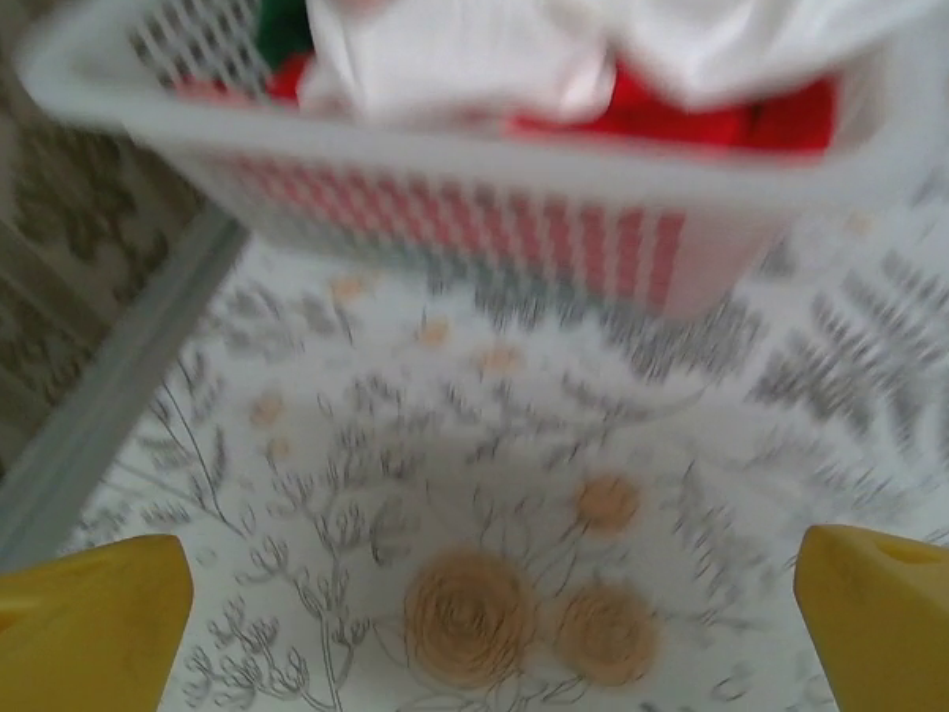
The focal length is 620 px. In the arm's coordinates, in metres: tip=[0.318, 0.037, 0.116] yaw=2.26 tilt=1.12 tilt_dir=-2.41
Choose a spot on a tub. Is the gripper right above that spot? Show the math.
Tub: pixel (490, 152)
Where the gripper would land: (523, 674)
Gap right in the picture ≈ 0.001 m
Gap up in the picture ≈ 0.096 m
Picture right, in the arm's axes = (cos(yaw), sin(yaw)) = (cos(2.26), sin(2.26)) = (-0.636, 0.772)
Picture up, in the arm's axes = (-sin(yaw), cos(yaw)) = (-0.772, -0.636)
Move = gap right × picture right + gap up × picture up = 0.001 × (-0.636, 0.772) + 0.096 × (-0.772, -0.636) = (-0.075, -0.060) m
New position = tip + move = (0.318, 0.037) + (-0.075, -0.060) = (0.243, -0.023) m
Distance to move = √((-0.075)² + (-0.060)²) = 0.096 m
Lined up (within 0.02 m)? 0.096 ≥ 0.02, so no
